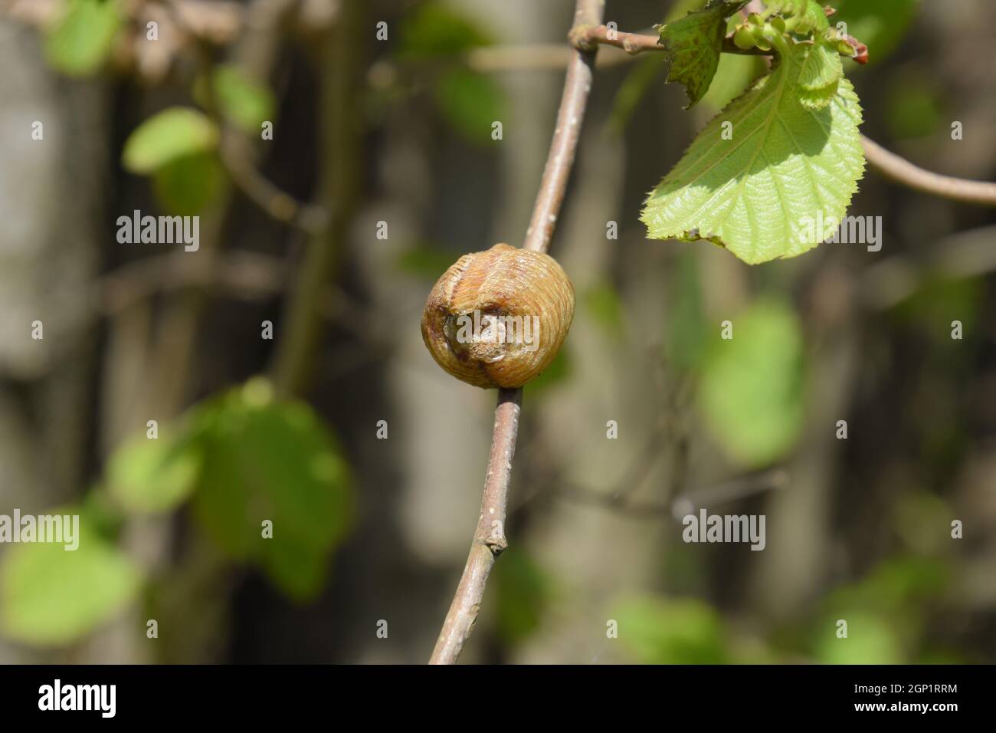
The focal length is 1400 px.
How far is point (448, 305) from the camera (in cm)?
22.1
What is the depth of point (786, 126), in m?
0.230
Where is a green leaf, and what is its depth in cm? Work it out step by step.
Position in the image: (764, 171)
Edges: (653, 238), (857, 103)
Span in the image = √((857 − 653)² + (238 − 103)²) = 245 px
Real span ≈ 4.0 cm
Distance = focal length × real span / span in the image = 1400 × 4.0 / 245 = 22.9 cm
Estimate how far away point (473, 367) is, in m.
0.219
